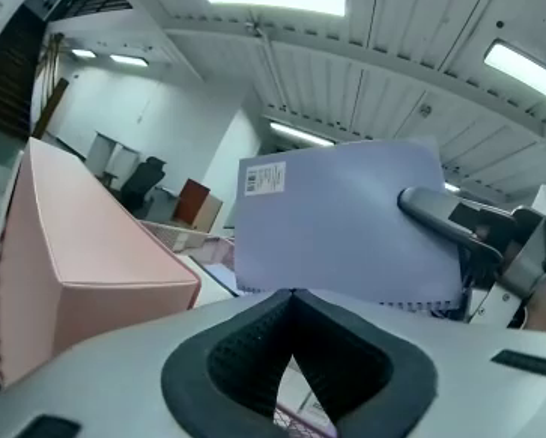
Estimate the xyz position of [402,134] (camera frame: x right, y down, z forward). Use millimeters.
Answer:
(1972, -1237, 2964)

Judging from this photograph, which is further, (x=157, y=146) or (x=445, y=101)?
(x=157, y=146)

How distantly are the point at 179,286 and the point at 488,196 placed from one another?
479.5 cm

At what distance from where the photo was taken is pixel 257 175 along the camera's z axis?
0.296 metres

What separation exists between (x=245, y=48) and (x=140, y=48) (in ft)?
8.314

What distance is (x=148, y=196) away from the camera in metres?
3.059

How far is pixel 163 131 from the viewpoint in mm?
3524

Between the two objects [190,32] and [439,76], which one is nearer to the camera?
[439,76]

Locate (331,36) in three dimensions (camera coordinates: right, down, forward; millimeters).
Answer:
(572, -1803, 1765)

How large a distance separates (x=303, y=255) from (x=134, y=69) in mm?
5476

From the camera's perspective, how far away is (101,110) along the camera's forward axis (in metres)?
3.793

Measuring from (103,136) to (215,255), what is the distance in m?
4.308

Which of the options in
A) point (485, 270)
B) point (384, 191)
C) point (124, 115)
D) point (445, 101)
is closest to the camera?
point (485, 270)

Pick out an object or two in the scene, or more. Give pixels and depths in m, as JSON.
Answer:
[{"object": "notebook", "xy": [333, 223], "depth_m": 0.237}]

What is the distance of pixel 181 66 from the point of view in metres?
3.534

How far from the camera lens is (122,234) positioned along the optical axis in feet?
0.362

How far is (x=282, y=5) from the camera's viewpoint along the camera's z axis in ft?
3.927

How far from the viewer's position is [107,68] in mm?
3840
